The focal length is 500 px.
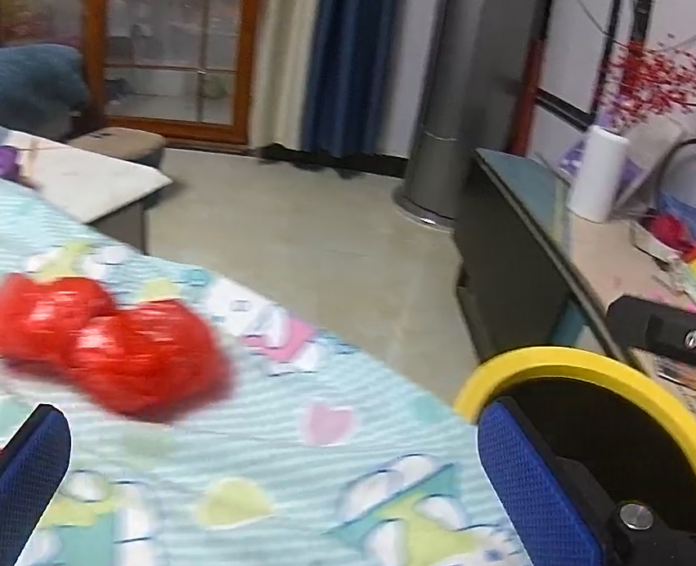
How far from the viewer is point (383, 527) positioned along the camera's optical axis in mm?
200

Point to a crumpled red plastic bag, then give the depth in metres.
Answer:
[105,338], 0.216 metres

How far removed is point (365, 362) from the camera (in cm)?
28.7

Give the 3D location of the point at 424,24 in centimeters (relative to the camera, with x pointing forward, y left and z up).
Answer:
(190.2, -35.1, 107.1)

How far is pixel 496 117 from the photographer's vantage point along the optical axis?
1.773 m

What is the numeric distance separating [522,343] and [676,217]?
0.468 m

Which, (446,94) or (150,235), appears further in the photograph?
(446,94)

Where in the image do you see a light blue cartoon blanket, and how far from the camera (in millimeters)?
(268, 540), 188 millimeters

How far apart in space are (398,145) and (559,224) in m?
1.339

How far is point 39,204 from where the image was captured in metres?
0.365

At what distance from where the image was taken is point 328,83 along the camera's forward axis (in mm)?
1909

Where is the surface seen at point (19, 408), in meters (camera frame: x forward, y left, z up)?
(0.209, 0.163, -0.065)

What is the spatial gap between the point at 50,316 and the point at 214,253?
127.5 cm

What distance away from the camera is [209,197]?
1.774 meters

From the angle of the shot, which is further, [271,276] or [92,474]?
[271,276]

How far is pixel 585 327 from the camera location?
74.9 cm

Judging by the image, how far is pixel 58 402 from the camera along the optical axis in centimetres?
22.1

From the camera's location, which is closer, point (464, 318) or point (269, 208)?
point (464, 318)

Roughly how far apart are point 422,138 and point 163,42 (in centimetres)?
132.3
